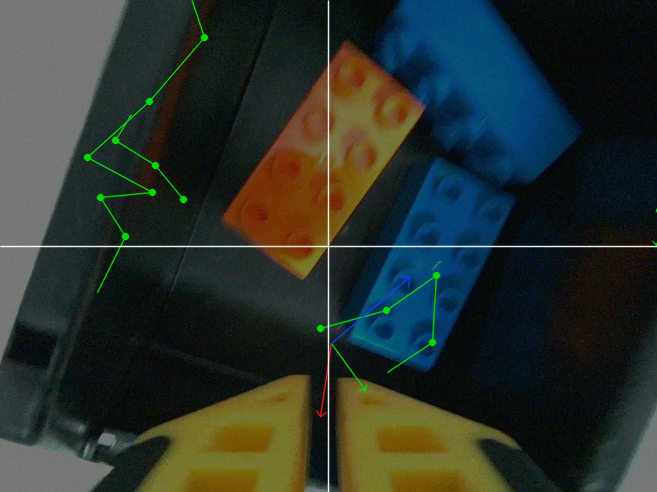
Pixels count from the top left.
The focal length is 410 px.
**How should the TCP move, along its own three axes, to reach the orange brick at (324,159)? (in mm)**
left by 1 mm, up by 43 mm, forward by 53 mm

